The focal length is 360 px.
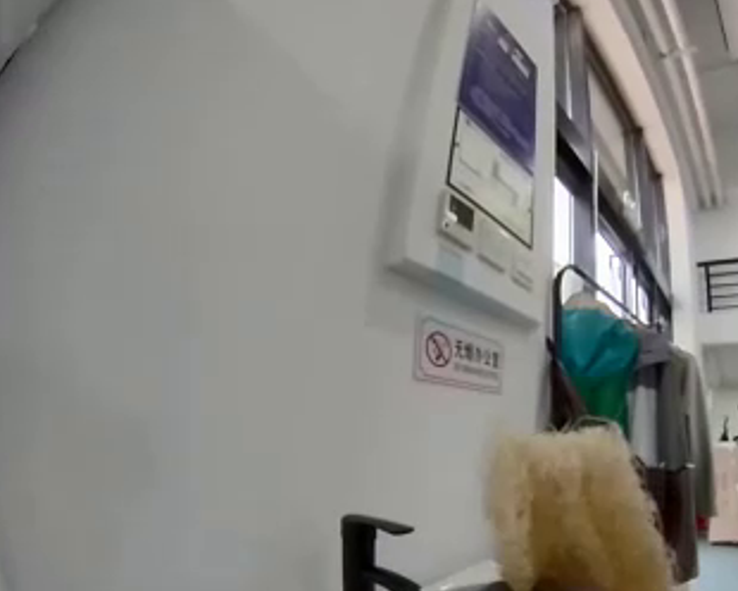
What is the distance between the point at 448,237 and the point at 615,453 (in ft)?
1.946

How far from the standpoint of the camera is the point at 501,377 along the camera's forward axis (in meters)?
0.736

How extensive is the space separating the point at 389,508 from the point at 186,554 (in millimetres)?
297

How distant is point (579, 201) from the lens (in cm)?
185.7

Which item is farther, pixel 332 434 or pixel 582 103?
pixel 582 103

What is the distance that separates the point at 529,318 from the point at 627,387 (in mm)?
353

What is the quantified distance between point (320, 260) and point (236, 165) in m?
0.167

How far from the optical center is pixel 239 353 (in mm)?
457

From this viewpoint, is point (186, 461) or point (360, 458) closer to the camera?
point (186, 461)

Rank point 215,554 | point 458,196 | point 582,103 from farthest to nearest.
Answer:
point 582,103 → point 458,196 → point 215,554

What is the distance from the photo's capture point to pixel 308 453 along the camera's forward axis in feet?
1.535

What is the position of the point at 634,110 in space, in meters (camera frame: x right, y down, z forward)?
(2.645, -2.286, 3.313)

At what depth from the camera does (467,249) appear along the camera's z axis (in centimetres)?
68.1

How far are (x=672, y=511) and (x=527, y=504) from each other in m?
0.698

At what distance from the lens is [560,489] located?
0.085m

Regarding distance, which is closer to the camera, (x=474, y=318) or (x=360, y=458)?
(x=360, y=458)

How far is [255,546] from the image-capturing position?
1.281 ft

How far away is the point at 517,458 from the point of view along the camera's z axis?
9.5cm

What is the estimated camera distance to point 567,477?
0.283ft

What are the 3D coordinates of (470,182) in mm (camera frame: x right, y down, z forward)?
(189, -234, 730)

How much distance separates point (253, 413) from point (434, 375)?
1.040 feet

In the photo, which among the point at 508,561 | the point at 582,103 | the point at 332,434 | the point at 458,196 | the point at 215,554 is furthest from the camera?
the point at 582,103

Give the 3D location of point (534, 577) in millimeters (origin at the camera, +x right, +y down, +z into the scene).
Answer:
(43, 80, 74)
